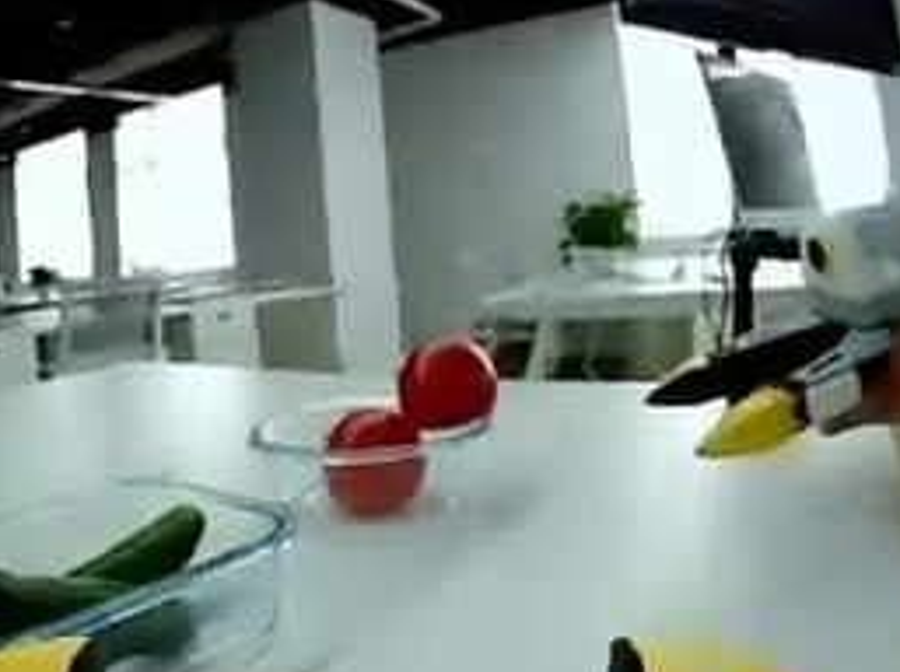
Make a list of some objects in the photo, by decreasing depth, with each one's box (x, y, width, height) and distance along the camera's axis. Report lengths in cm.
1. green potted plant: [560, 192, 81, 81]; 288.6 cm
2. white chair: [53, 280, 112, 94]; 279.8 cm
3. black monitor: [697, 56, 122, 168]; 91.9 cm
4. clear glass bowl: [252, 396, 238, 129]; 57.2 cm
5. red tomato: [396, 340, 101, 90]; 47.1 cm
6. red tomato: [326, 406, 101, 112]; 46.8 cm
7. green cucumber: [70, 504, 137, 84]; 34.2 cm

